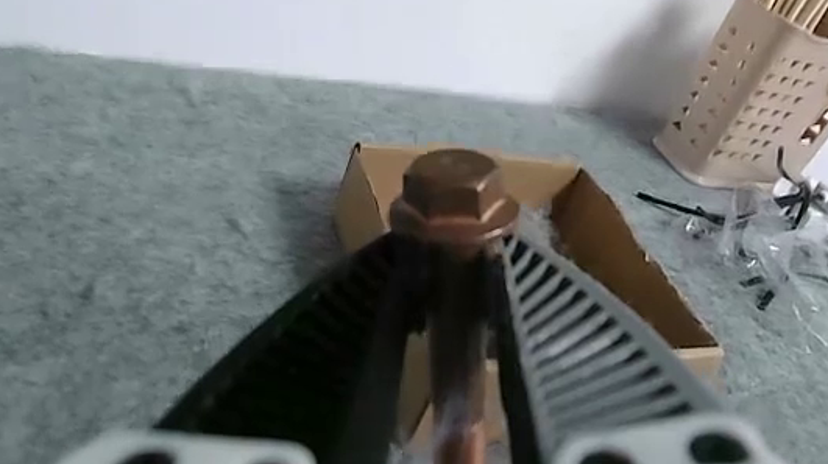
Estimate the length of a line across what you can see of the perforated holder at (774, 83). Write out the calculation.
True size: about 14.4 cm
Edge pixels: (721, 186), (810, 33)
Size in pixels = sqrt((810 - 721)^2 + (186 - 33)^2) = 177 px
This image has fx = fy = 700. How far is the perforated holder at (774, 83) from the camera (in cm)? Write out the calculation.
Distance = focal length * true size / size in pixels = 700 * 14.4 / 177 = 56.9 cm
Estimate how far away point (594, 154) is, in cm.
51.6
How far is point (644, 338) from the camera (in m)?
0.09
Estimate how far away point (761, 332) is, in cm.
40.9
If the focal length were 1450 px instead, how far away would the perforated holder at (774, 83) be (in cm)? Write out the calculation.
Distance = focal length * true size / size in pixels = 1450 * 14.4 / 177 = 118.0 cm
